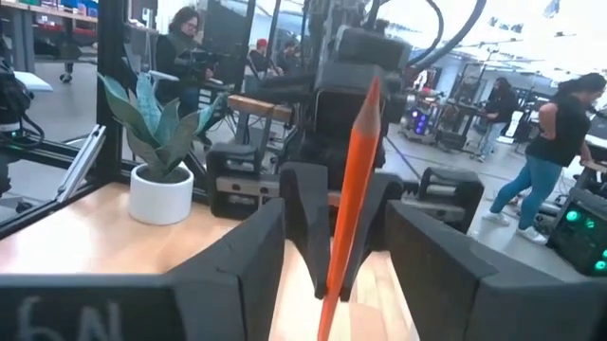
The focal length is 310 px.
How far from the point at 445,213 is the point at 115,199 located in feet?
1.81

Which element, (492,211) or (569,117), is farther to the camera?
(492,211)

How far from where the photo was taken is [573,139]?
8.363ft

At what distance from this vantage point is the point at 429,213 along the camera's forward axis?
204mm

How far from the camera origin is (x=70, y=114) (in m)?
3.00

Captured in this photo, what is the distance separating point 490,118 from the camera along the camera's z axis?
4.70m

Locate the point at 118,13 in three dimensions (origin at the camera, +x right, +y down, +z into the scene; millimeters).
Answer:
(-309, -260, 507)

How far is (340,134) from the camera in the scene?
0.22 metres

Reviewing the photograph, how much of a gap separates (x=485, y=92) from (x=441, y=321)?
17.835ft

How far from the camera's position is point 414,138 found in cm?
501.9

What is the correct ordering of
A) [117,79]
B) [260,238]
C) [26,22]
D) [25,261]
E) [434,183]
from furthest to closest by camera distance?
1. [26,22]
2. [117,79]
3. [25,261]
4. [434,183]
5. [260,238]

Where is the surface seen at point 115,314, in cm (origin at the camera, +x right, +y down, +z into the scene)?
(-2.2, 1.7, 3.6)

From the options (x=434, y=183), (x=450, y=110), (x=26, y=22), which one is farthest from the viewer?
(x=450, y=110)

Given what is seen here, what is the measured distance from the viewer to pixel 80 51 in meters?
3.54

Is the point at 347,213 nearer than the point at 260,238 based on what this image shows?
No

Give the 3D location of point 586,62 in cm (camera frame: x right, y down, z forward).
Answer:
(386.7, -146.9, 415.4)

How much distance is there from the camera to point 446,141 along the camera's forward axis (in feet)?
16.15

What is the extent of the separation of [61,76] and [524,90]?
6.36 meters

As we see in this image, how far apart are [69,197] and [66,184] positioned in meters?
0.02

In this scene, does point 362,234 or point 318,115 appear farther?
point 318,115

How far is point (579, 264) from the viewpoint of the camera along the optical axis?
100.35 inches

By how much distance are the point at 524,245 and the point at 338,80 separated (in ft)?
10.91

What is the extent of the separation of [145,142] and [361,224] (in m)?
0.40
